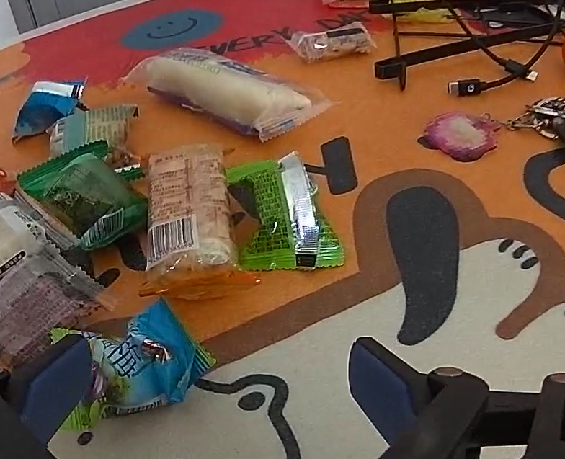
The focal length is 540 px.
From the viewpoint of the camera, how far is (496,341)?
0.20 meters

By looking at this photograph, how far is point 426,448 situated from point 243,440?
0.410 feet

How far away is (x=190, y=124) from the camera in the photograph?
334mm

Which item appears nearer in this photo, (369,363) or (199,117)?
(369,363)

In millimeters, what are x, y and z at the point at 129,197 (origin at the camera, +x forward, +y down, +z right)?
(253, -15, -74)

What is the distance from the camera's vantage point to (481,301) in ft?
0.71

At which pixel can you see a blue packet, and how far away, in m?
(145, 367), 0.182 m

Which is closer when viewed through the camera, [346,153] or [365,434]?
[365,434]

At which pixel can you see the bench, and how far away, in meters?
[527, 259], 0.232 meters

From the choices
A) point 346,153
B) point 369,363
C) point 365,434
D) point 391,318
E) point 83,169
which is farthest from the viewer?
point 346,153

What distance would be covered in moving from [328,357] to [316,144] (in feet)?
0.47

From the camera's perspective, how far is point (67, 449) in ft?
0.59

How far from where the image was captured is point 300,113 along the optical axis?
0.30 metres

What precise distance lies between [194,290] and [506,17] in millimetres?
376

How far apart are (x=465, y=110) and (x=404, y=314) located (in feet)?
0.54

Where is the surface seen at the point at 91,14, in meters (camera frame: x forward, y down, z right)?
(0.532, -0.238, -0.206)

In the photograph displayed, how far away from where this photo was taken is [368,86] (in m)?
0.35

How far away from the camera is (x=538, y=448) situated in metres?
0.07

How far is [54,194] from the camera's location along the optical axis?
241mm
